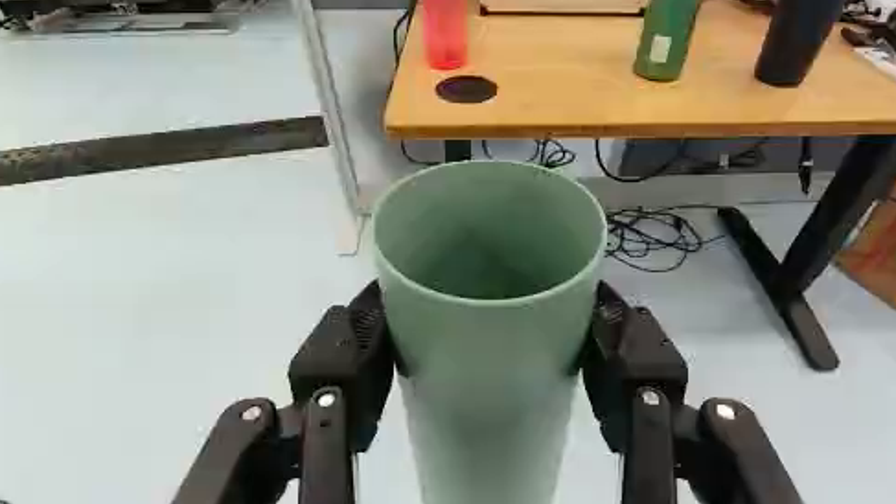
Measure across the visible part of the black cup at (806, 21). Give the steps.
True size ≈ 7.4 cm
Edge pixels: (775, 11), (829, 29)
Apparent size = √((829 - 775)² + (29 - 11)²) = 57 px
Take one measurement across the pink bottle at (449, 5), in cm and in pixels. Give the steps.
True size ≈ 6.3 cm
Edge pixels: (421, 3), (465, 7)
Apparent size = √((465 - 421)² + (7 - 3)²) = 44 px
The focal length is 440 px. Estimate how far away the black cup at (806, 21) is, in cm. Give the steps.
Depth = focal length × true size / apparent size = 440 × 7.4 / 57 = 57.1 cm
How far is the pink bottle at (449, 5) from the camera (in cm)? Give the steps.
Depth = focal length × true size / apparent size = 440 × 6.3 / 44 = 63.0 cm
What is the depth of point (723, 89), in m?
0.649
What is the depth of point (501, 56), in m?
0.726
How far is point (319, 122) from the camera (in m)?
1.859
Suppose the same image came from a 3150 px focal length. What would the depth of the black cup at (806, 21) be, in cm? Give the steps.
Depth = focal length × true size / apparent size = 3150 × 7.4 / 57 = 408.9 cm
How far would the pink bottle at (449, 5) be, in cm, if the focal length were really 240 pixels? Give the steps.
Depth = focal length × true size / apparent size = 240 × 6.3 / 44 = 34.4 cm
